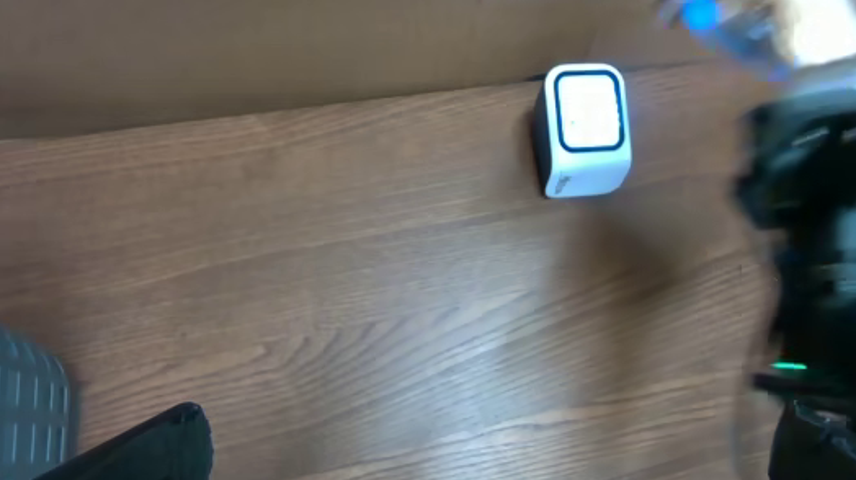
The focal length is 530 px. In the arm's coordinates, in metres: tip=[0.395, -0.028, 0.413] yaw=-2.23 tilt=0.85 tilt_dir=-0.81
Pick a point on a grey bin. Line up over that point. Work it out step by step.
Grey bin: at (17, 423)
Where the gripper would land: (405, 453)
Offset right in the image: about -0.265 m
Offset up in the image: about 0.014 m
Image right, in the arm's axes = (cos(yaw), sin(yaw)) = (cos(-2.23), sin(-2.23)) = (-0.612, -0.790)
Image up, in the arm's axes = (-sin(yaw), cos(yaw)) = (0.790, -0.612)
Move = offset right * image right + offset up * image up = -0.265 * (-0.612, -0.790) + 0.014 * (0.790, -0.612) = (0.173, 0.201) m
Goal = tip + move = (0.395, -0.028) + (0.173, 0.201) = (0.568, 0.173) m
Length of the move = sqrt(0.173^2 + 0.201^2) = 0.265 m
Lined up to begin with (within 0.02 m)? 0.265 >= 0.02, so no
